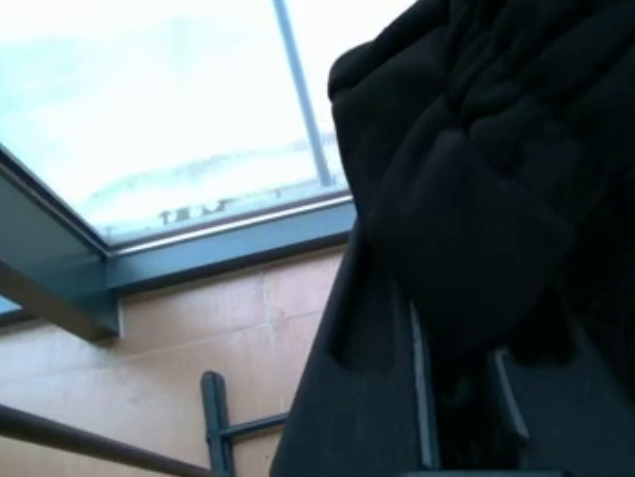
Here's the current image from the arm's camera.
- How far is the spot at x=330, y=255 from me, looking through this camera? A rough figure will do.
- 1.23 meters
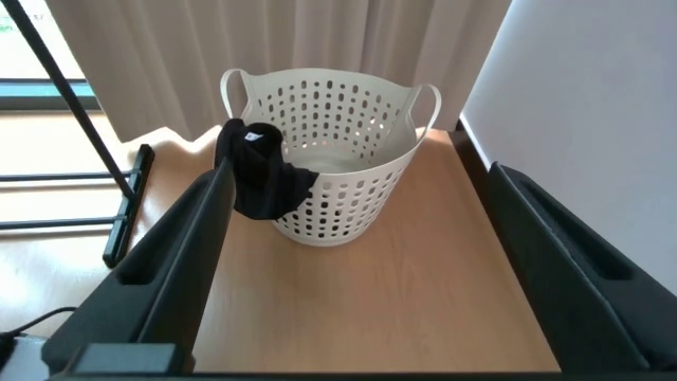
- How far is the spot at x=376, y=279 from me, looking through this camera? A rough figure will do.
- 0.86 meters
